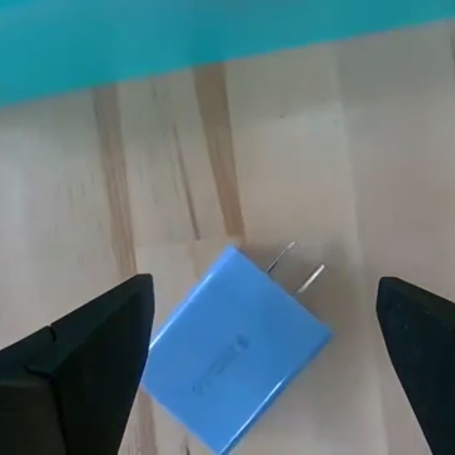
Current distance from fingertips to the small wall charger (cm)? Just the number.
=> 2.5
